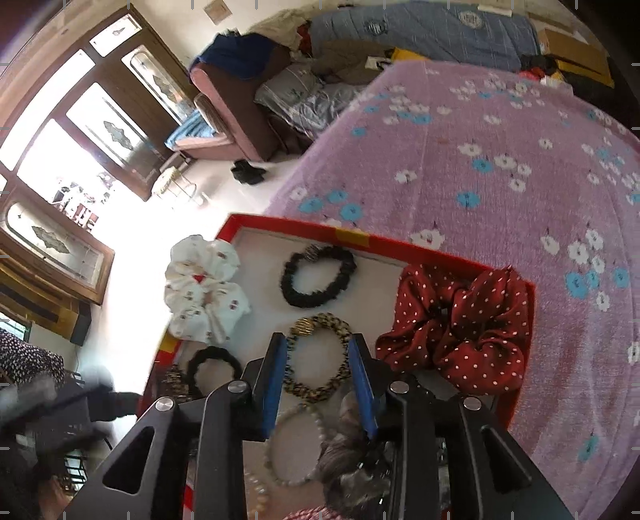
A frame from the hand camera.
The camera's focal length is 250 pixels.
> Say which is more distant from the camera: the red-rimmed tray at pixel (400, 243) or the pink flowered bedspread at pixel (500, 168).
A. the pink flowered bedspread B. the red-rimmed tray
A
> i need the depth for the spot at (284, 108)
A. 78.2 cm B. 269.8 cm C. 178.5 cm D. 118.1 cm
D
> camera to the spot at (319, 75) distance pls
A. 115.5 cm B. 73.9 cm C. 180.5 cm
A
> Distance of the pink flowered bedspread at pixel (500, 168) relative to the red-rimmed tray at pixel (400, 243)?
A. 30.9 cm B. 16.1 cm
B
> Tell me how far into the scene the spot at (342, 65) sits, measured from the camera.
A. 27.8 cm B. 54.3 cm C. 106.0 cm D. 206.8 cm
C
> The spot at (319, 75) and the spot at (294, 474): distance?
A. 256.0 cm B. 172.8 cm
B
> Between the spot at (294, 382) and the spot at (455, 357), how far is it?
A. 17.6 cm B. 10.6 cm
B
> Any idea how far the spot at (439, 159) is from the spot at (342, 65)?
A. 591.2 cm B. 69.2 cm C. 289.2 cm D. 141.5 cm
D
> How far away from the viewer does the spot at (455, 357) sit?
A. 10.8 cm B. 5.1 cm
A
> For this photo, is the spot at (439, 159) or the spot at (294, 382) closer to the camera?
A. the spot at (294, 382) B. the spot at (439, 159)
A
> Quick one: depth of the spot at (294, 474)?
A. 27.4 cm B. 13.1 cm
B
